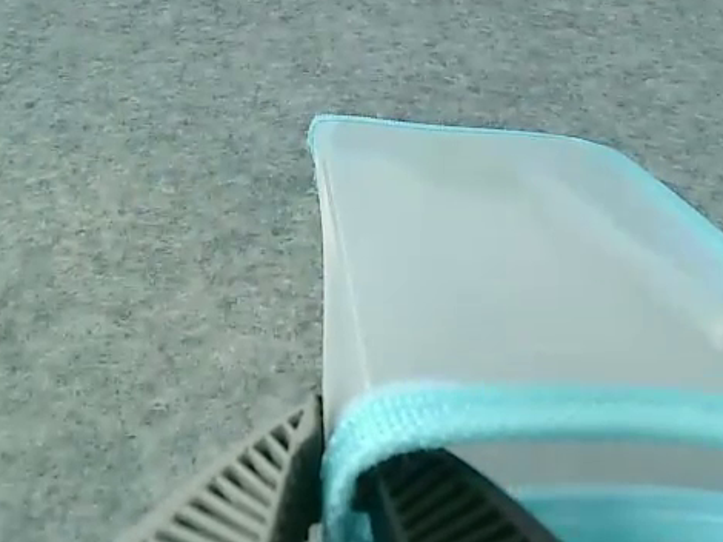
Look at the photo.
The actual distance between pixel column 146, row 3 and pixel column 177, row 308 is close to 18.0 cm.
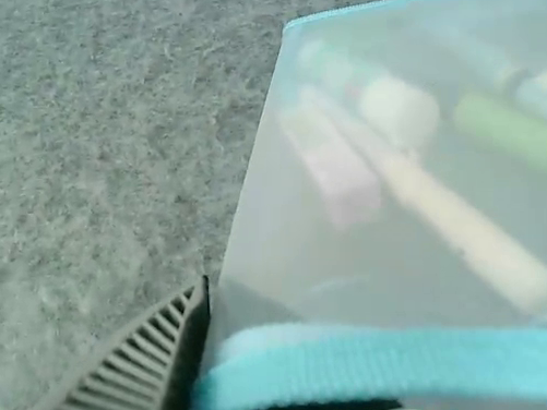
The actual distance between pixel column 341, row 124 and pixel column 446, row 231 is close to 5.8 cm.
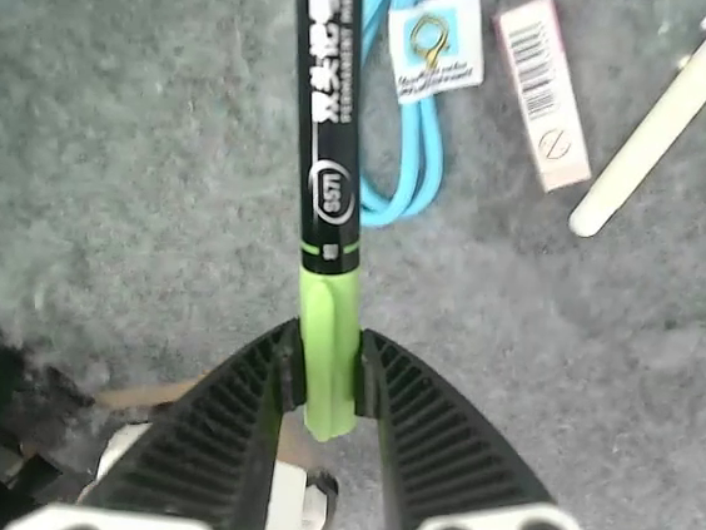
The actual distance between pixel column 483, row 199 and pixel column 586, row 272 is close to 5.2 cm.
